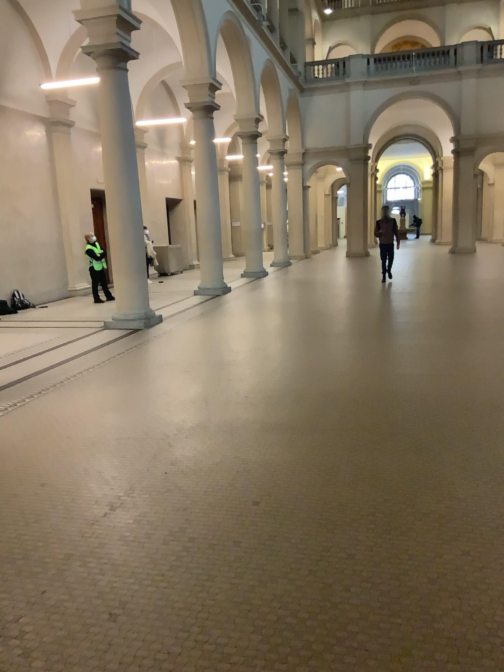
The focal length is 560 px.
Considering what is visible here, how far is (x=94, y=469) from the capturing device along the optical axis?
362 centimetres

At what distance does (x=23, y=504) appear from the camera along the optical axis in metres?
3.21

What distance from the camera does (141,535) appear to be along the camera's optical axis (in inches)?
111

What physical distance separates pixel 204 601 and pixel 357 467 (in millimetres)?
1483

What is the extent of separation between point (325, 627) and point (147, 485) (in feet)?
5.11

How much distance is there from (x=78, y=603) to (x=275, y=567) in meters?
0.86

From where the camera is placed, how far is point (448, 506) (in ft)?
9.71

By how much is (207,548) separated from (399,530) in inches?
37.4

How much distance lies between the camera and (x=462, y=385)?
16.1ft

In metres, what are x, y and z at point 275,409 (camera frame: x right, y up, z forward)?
(0.20, -0.67, 4.60)

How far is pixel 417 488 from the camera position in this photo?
10.4 feet

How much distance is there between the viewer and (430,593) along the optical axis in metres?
2.30

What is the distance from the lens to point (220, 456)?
3754mm

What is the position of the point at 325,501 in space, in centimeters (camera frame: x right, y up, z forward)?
(41, -96, 309)

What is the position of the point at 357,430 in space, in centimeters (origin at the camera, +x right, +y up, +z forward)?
(78, -75, 409)

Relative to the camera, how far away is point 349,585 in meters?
2.36
